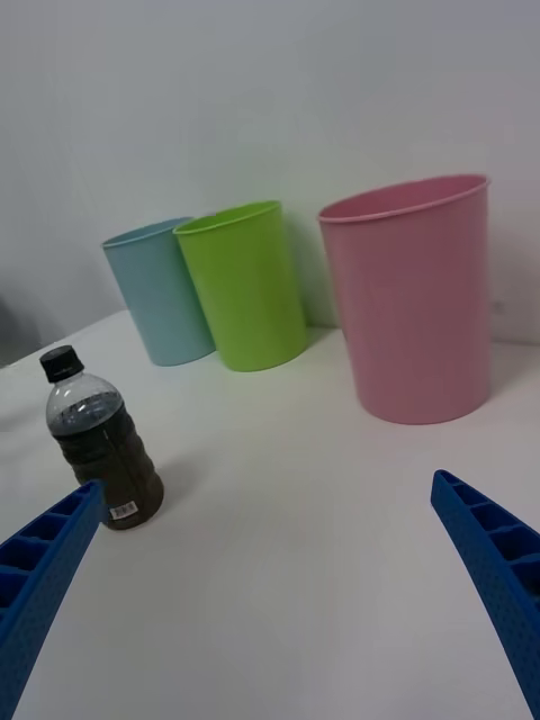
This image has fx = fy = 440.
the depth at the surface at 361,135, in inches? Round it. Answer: 22 inches.
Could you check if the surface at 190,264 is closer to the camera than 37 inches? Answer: Yep.
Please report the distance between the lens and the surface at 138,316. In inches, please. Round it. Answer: 29 inches.
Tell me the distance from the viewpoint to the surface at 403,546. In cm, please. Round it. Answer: 34 centimetres.
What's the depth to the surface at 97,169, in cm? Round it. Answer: 96 centimetres.
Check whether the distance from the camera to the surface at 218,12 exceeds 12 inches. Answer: Yep.
